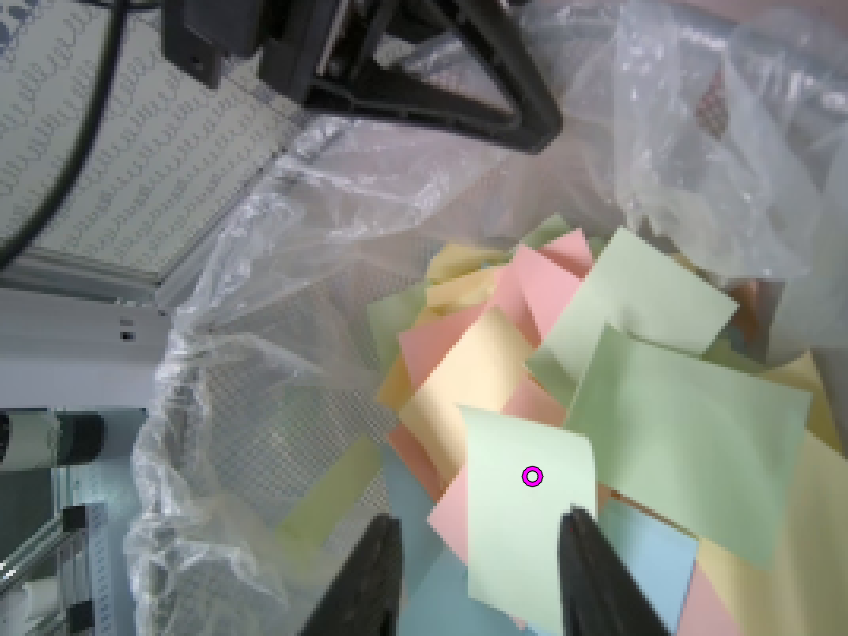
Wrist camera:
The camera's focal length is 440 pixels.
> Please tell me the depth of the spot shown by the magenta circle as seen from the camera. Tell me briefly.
I'd say 15.2 cm.
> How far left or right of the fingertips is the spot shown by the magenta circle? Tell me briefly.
From here, 1.9 cm right.
